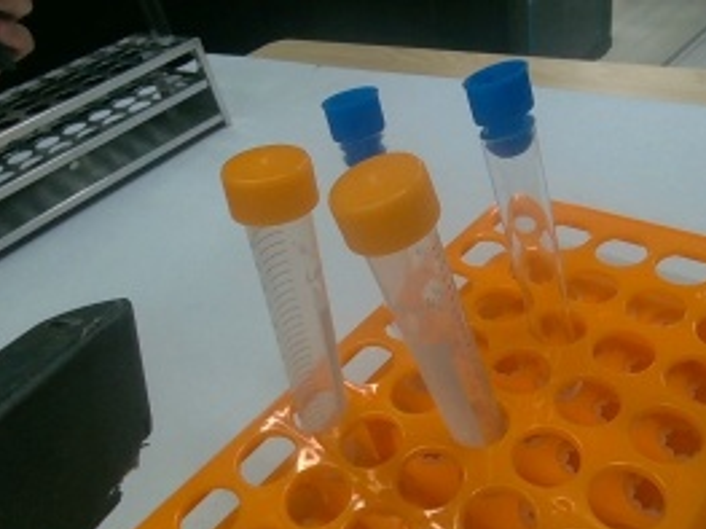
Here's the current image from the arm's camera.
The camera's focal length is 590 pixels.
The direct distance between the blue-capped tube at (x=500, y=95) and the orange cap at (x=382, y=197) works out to 5.1cm.
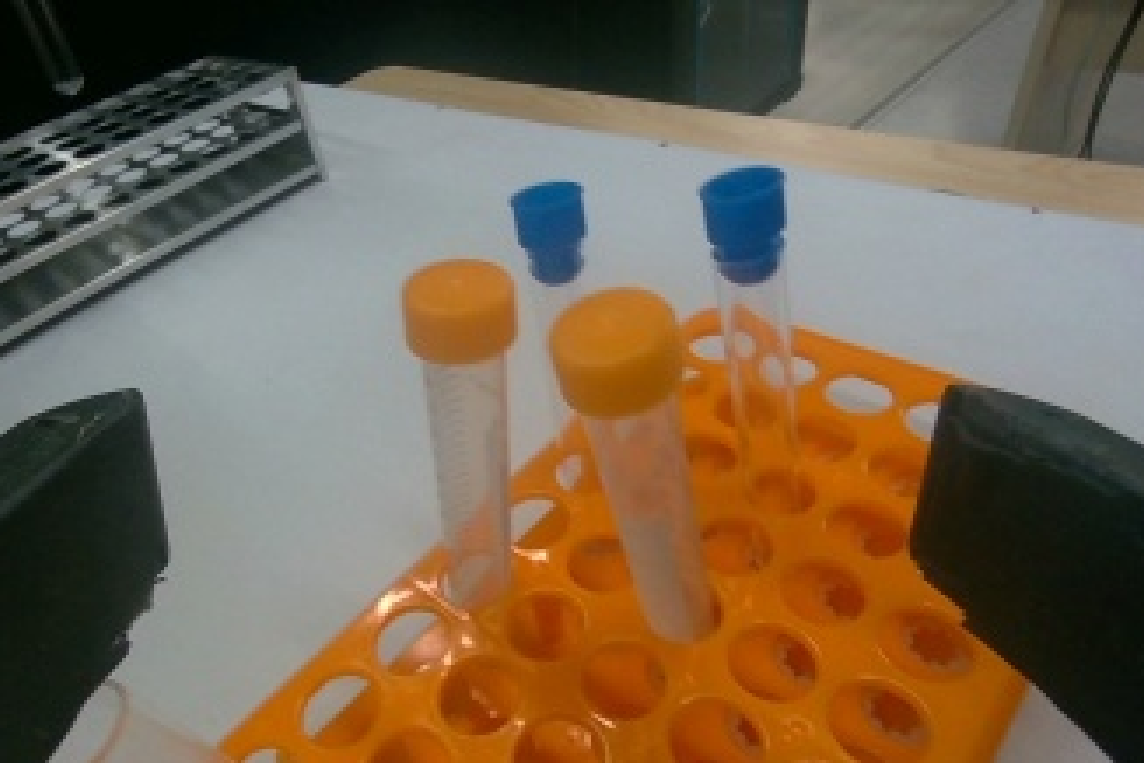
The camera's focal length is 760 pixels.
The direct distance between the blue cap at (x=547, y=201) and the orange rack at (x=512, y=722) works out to 11.2cm.
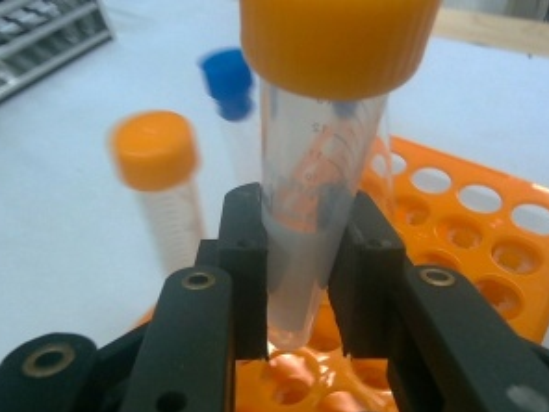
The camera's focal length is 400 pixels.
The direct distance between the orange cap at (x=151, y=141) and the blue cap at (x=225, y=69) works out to 4.1cm.
